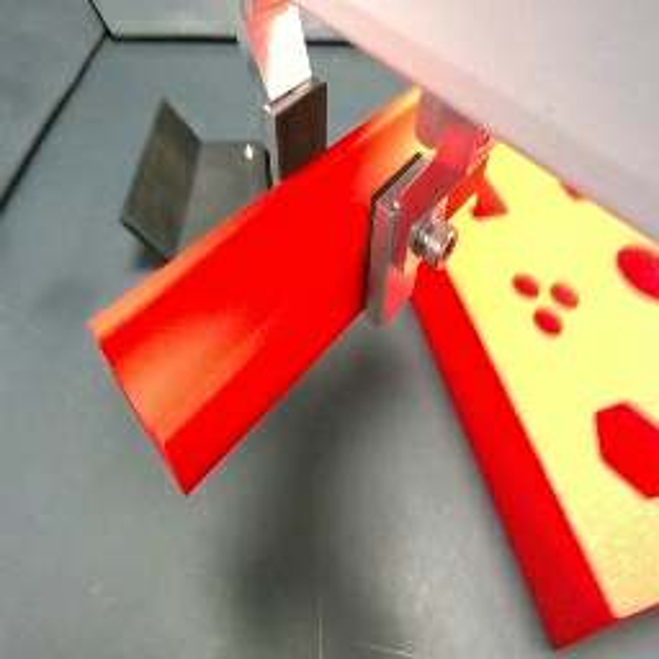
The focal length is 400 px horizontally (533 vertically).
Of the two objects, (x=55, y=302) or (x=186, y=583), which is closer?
(x=186, y=583)

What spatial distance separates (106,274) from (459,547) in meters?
0.266

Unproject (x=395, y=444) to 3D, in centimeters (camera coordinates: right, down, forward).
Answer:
(4.1, 4.9, 22.7)

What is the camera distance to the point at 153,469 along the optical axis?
21.7 centimetres

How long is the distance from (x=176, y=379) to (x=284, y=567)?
121 millimetres

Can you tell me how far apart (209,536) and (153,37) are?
18.06 inches

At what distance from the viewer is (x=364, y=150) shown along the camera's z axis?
5.95 inches

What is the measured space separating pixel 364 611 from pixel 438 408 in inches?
3.82

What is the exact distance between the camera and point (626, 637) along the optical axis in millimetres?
182

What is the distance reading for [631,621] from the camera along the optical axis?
185 millimetres

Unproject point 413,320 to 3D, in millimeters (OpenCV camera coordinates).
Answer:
(62, -5, 272)

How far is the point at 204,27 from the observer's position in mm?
468

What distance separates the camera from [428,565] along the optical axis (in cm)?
19.6

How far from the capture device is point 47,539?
19.8cm

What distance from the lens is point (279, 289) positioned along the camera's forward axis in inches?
4.73

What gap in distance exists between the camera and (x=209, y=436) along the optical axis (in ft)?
0.361

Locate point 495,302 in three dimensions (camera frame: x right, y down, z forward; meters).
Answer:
(0.092, -0.011, 0.212)

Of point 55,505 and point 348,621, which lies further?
point 55,505

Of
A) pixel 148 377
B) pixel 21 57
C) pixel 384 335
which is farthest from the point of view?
pixel 21 57

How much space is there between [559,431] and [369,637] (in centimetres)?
11.0

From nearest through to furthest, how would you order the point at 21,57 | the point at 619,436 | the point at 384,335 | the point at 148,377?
1. the point at 148,377
2. the point at 619,436
3. the point at 384,335
4. the point at 21,57

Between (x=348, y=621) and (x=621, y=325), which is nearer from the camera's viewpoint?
(x=348, y=621)
